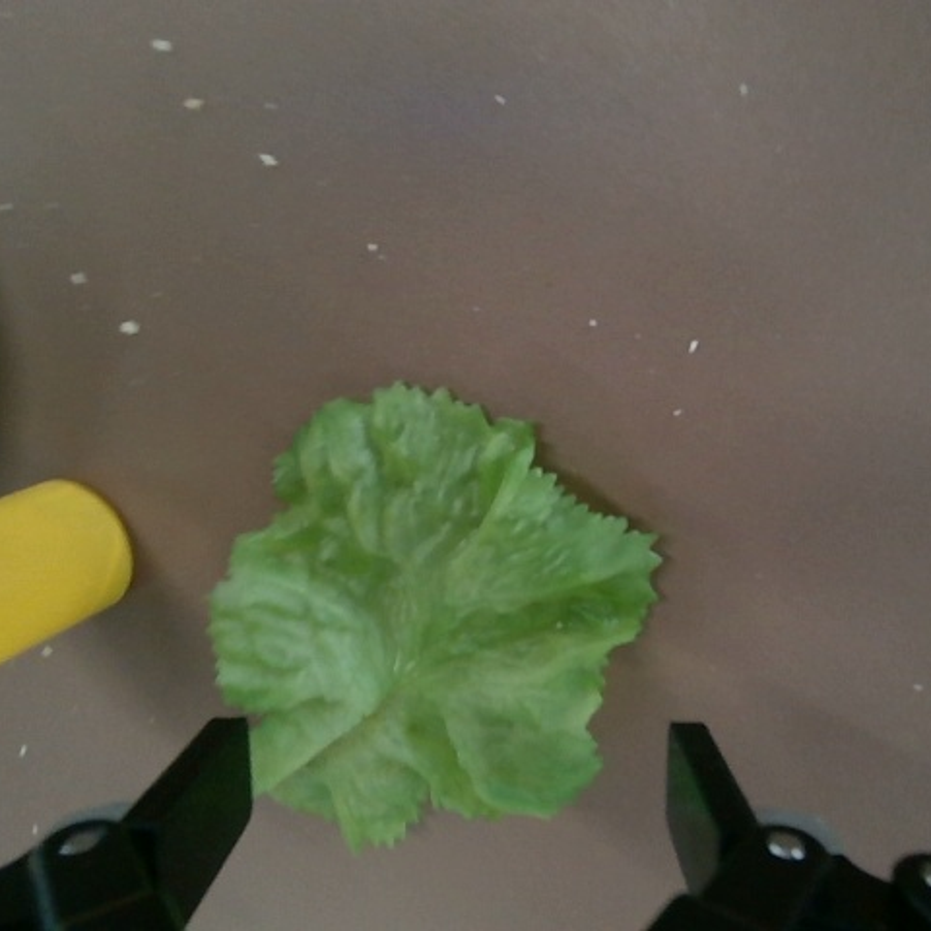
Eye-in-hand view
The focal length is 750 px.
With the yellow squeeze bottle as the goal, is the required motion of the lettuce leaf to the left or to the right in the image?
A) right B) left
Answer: B)
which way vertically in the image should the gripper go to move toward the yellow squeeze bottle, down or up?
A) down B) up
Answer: B)
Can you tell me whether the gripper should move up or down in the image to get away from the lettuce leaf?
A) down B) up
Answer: A)
